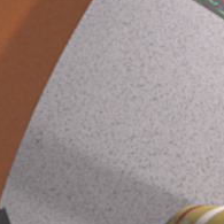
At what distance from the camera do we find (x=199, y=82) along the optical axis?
248mm

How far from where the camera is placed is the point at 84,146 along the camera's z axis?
0.232m

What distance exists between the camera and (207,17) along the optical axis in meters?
0.278

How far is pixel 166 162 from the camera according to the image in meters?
0.223

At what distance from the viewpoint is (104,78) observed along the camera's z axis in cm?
25.5

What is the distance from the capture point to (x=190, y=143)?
0.227m

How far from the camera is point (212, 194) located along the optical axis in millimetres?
209

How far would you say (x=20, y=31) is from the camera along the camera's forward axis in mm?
1058
